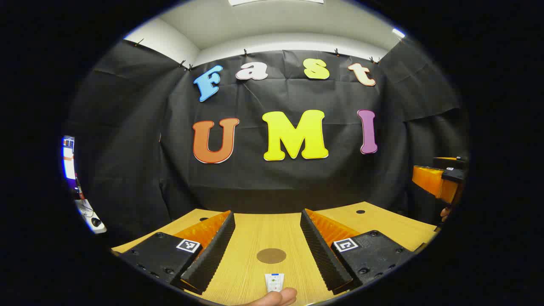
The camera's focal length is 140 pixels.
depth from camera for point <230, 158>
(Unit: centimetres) 69.0
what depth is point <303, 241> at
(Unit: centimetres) 39.5
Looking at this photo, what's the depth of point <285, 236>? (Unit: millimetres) 442
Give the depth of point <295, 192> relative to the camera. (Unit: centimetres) 67.0
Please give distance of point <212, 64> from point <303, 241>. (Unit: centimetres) 134.7
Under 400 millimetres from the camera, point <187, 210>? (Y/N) N
